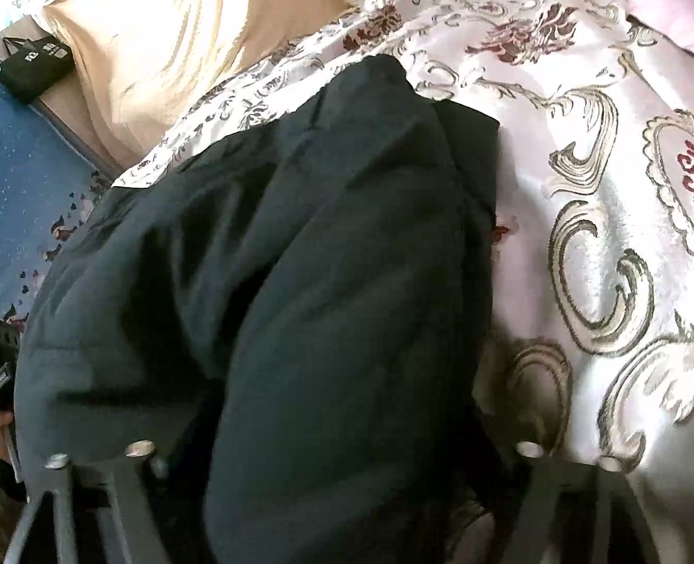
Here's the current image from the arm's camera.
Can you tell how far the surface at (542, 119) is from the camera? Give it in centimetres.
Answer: Its depth is about 15.3 cm.
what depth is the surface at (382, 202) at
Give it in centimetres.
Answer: Roughly 10.4 cm.
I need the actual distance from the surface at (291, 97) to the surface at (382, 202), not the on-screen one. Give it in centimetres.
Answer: Just about 36.4 cm.
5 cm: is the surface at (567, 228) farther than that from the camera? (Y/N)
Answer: Y
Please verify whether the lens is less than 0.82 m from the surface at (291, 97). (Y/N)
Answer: Y
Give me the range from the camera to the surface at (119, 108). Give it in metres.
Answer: Looks like 0.864 m.
